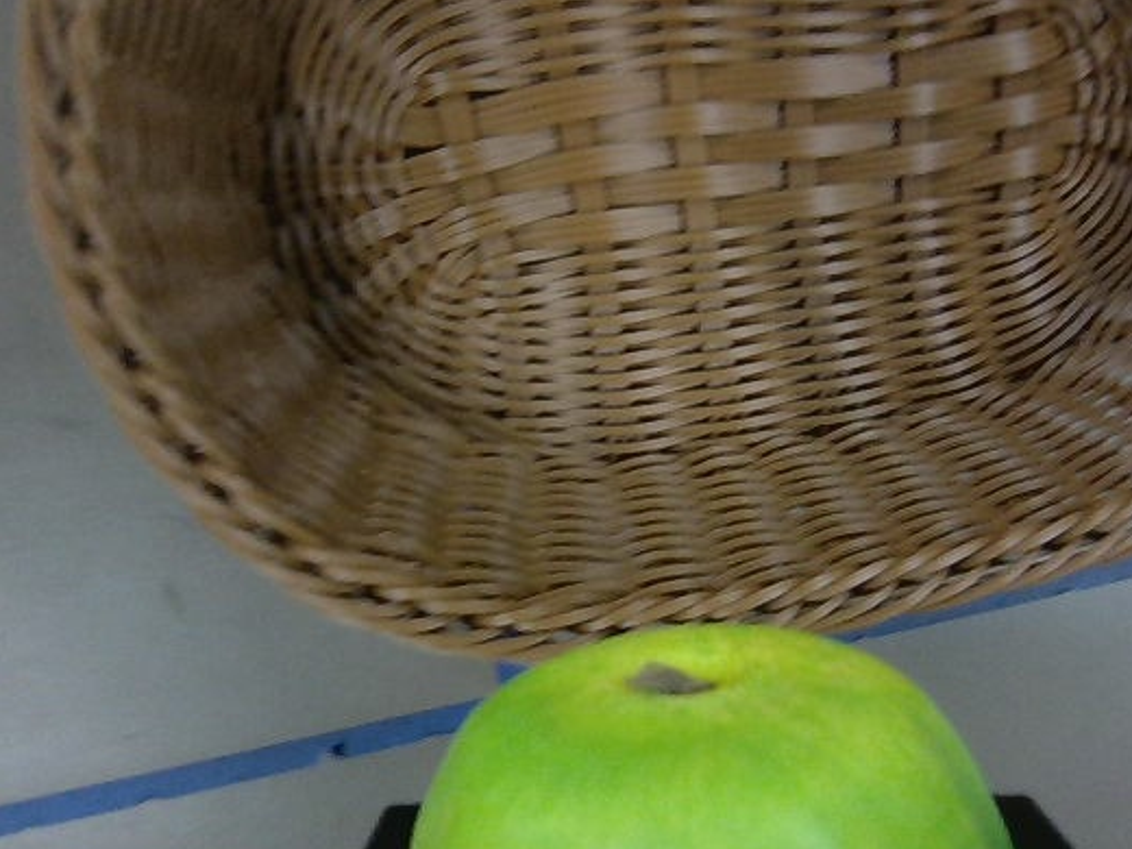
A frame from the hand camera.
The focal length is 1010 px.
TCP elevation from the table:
16.1 cm
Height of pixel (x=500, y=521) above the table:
4.3 cm
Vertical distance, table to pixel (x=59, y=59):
6.5 cm
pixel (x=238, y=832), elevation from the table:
0.0 cm
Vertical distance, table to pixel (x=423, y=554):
6.3 cm
